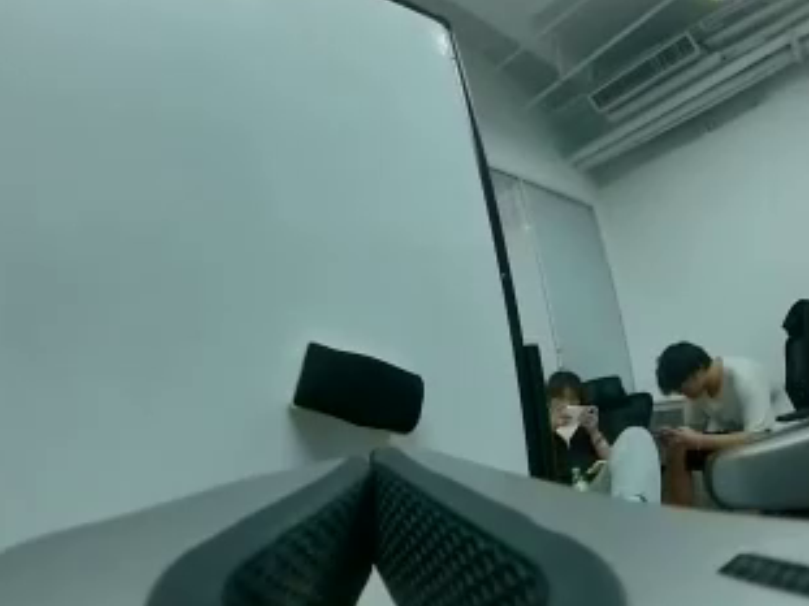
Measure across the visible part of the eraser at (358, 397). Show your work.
True span ≈ 5.6 cm
Opposite edges: (352, 422), (369, 353)
Span in pixels = √((369 − 352)² + (422 − 353)²) = 71 px
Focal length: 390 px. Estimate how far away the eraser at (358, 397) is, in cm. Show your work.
Depth = focal length × true span ÷ span in pixels = 390 × 5.6 ÷ 71 = 30.8 cm
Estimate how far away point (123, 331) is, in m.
0.259
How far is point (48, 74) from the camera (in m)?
0.280
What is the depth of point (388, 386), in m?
0.312
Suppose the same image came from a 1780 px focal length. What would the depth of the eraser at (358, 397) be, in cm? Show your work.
Depth = focal length × true span ÷ span in pixels = 1780 × 5.6 ÷ 71 = 140.4 cm
